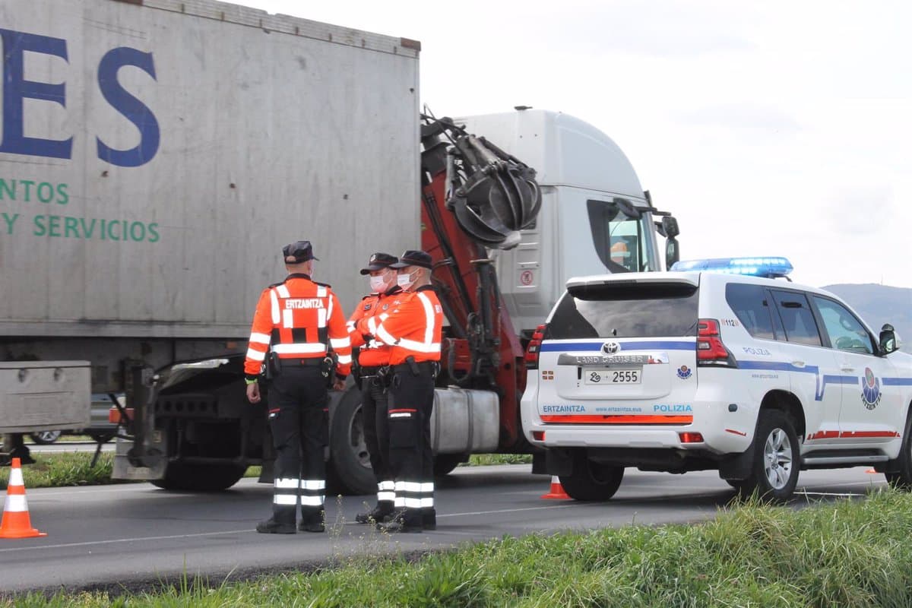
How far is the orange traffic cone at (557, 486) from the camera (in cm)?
2417.2
